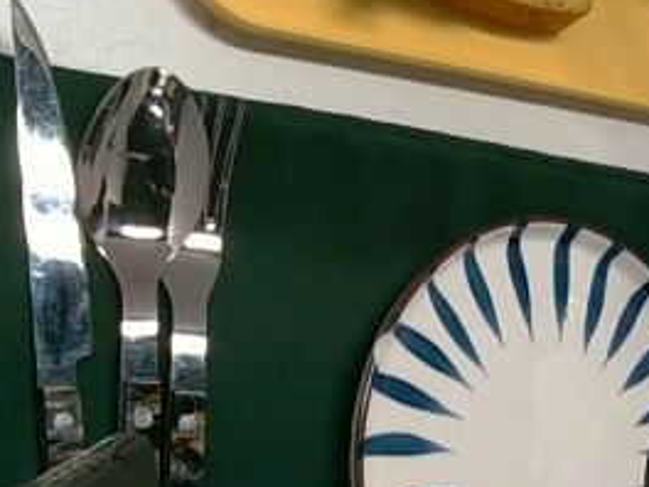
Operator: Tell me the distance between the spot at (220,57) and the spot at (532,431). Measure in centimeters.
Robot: 19.1
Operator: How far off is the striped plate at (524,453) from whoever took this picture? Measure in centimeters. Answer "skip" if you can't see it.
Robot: 38.5
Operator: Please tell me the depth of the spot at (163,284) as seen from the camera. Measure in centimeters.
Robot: 32.5
